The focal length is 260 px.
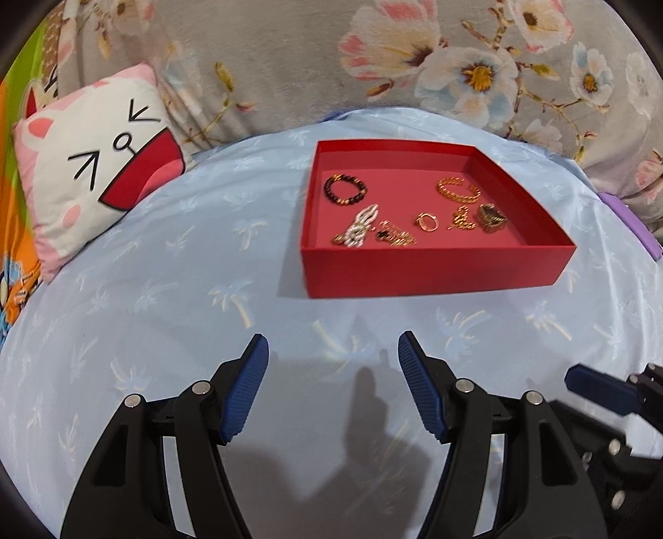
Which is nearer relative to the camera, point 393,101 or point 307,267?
point 307,267

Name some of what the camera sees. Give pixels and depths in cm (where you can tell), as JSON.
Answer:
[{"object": "cat-face cushion", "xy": [95, 165]}, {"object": "shallow red box", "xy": [435, 270], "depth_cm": 16.6}, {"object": "gold chain bracelet", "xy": [458, 190]}, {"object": "rhinestone brooch", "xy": [359, 228], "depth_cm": 22.7}, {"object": "grey floral blanket", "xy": [289, 62], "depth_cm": 33.7}, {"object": "gold ring", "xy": [427, 221]}]

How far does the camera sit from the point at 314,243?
0.229 meters

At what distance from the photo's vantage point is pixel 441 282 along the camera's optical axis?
175 mm

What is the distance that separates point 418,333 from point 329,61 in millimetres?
447

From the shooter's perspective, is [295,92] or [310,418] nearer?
[310,418]

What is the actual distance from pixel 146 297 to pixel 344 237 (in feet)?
0.647

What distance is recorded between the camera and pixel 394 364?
0.148m

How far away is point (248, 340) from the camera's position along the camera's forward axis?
0.539 ft

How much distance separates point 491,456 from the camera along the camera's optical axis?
0.095 m

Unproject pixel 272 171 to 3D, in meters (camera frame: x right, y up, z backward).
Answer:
(-0.088, 0.144, -0.352)

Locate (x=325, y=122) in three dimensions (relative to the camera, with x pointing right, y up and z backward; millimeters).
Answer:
(-13, 283, -434)

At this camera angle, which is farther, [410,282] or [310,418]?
[410,282]

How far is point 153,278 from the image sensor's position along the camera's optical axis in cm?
21.3

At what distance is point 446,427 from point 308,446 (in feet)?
0.279

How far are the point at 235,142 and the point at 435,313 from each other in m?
0.486

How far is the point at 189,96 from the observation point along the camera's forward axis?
1.234 feet

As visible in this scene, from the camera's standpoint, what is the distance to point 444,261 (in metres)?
0.159
